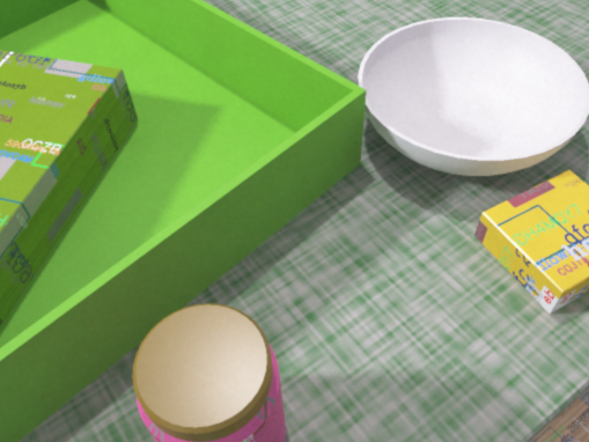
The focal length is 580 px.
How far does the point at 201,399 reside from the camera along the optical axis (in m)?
0.256

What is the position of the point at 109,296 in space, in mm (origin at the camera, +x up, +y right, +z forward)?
(-44, -107, 333)

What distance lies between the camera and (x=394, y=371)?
365mm

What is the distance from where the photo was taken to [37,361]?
31.7 centimetres

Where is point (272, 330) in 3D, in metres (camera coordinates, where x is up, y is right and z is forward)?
(-0.073, -0.015, 0.386)

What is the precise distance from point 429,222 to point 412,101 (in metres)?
0.133

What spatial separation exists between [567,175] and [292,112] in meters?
0.220

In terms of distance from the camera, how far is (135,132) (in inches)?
19.99

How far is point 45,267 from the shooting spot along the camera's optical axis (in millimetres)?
419

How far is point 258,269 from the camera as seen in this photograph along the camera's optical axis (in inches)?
16.41

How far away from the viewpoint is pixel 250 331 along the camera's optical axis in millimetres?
277

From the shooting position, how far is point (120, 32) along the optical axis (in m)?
0.605

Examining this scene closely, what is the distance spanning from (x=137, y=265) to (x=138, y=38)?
0.344m

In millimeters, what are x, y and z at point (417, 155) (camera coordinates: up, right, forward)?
(48, 89, 427)

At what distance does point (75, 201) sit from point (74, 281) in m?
0.070

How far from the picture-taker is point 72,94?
1.498 feet
